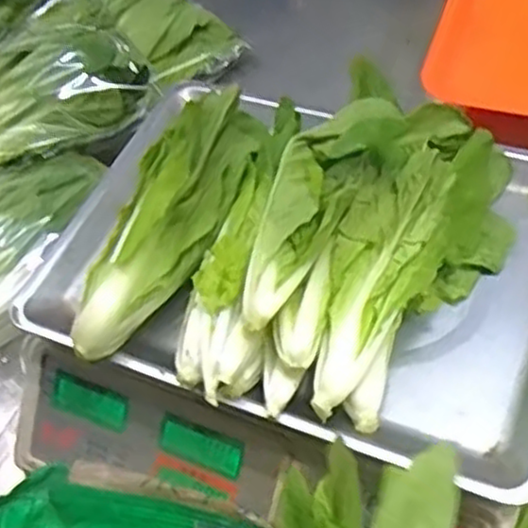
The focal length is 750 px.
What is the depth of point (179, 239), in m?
0.456
